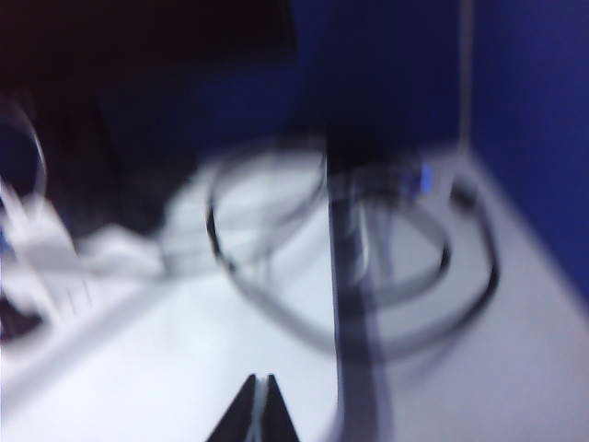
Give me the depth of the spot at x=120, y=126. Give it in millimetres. Roughly 623mm
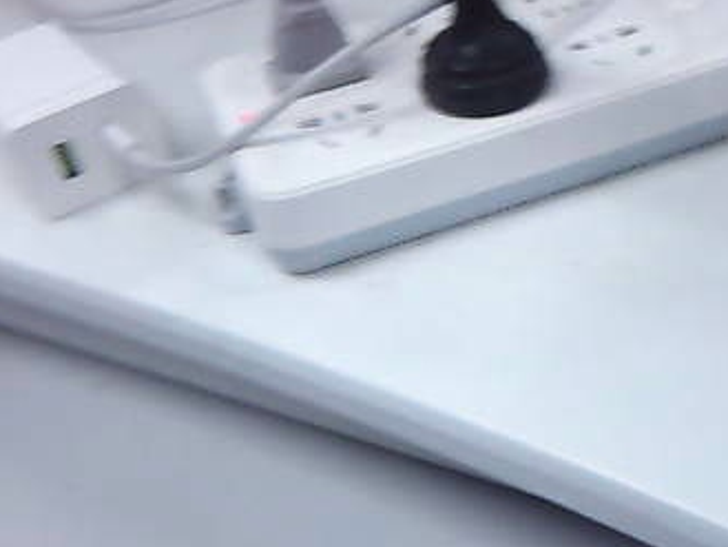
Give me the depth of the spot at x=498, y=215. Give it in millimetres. Roughly 293mm
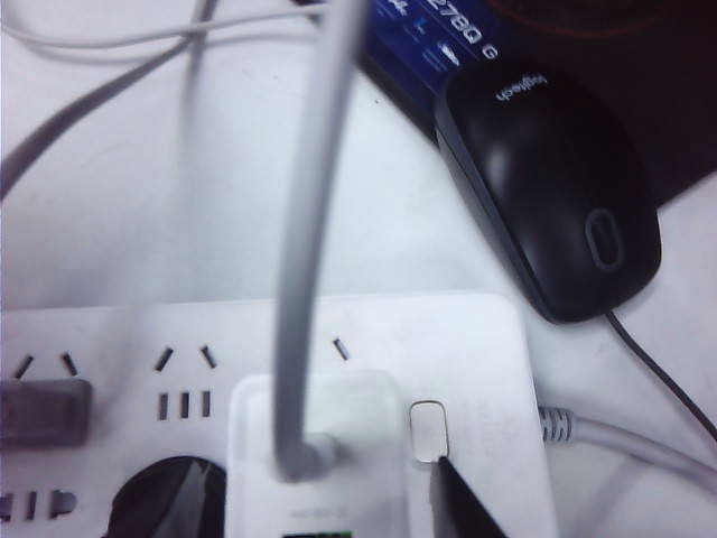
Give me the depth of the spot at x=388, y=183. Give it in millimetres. Roughly 221mm
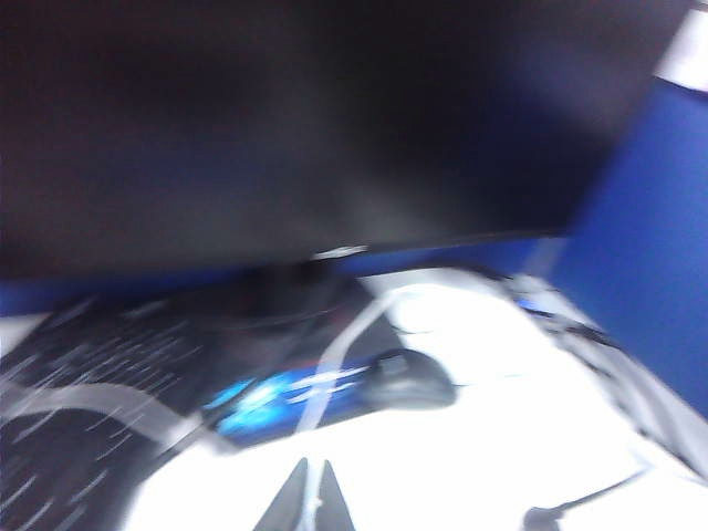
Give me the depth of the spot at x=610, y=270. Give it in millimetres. Roughly 787mm
